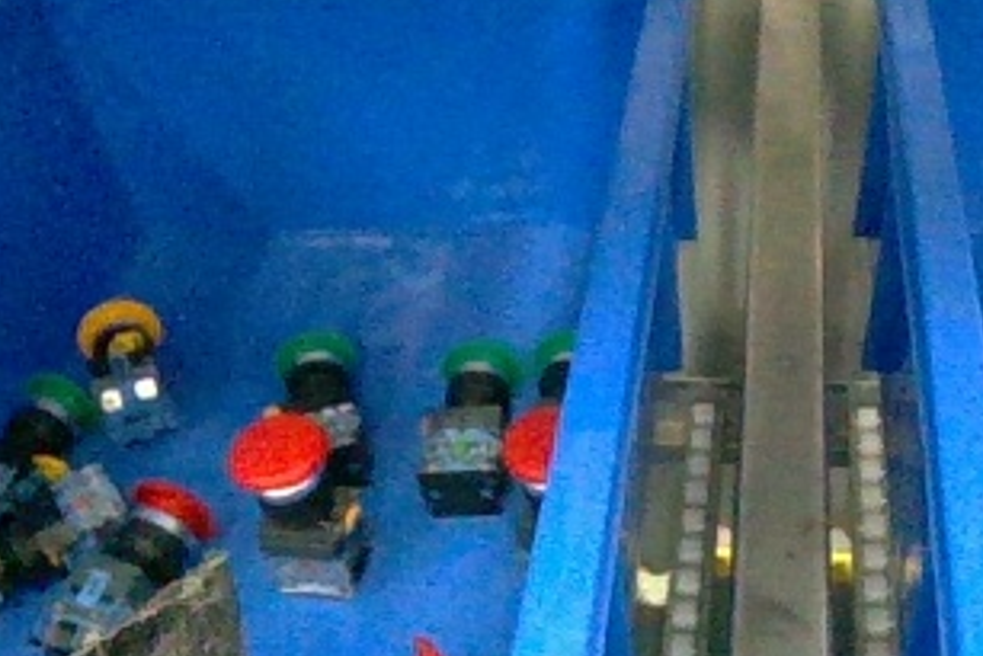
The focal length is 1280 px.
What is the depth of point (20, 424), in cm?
58.9
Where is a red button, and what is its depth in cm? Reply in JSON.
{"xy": [283, 452], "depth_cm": 49.7}
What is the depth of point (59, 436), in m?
0.590
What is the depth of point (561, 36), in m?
0.659
